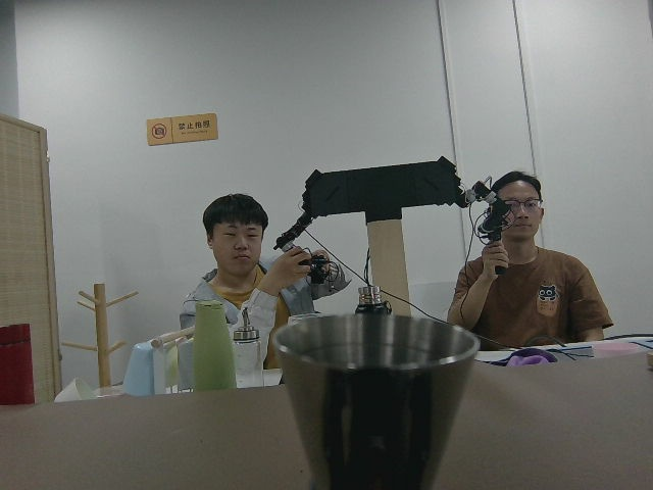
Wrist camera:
Q: How much distance separates the camera from the spot at [248, 408]?
[A] 1.23m [B] 0.29m [C] 0.60m
A: [C]
Q: Which is the far one, the spot at [24, 237] or the spot at [303, 67]?
[A] the spot at [303, 67] [B] the spot at [24, 237]
A: [A]
Q: 0.8m — is the spot at [430, 166] closer than that to the camera?
[A] Yes [B] No
A: [B]
Q: Which one's further back, the spot at [222, 23] or the spot at [29, 212]?
[A] the spot at [222, 23] [B] the spot at [29, 212]
A: [A]
Q: Say the depth of the spot at [65, 81].
[A] 1.58m [B] 0.51m [C] 2.79m [D] 0.89m
A: [C]
Q: How far is the spot at [29, 212] away from the spot at [24, 237]?
[A] 0.21m [B] 0.10m [C] 0.44m [D] 0.05m
A: [B]
Q: Can you estimate how far the spot at [303, 67] is from the spot at [222, 23]?
[A] 0.55m [B] 0.25m
A: [A]
